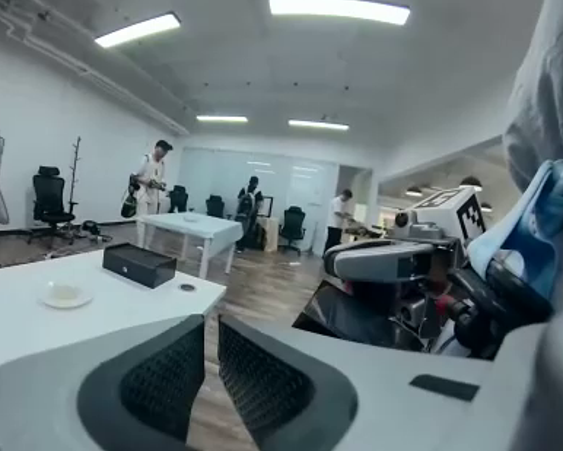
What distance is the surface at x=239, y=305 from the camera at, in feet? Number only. 7.0
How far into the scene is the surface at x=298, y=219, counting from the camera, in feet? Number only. 16.8
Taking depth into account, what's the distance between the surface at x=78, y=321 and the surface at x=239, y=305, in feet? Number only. 6.2
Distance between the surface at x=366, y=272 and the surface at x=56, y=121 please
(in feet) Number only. 13.4
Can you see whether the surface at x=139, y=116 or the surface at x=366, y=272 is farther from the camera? surface at x=139, y=116
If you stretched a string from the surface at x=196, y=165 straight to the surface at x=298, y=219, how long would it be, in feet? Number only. 9.1
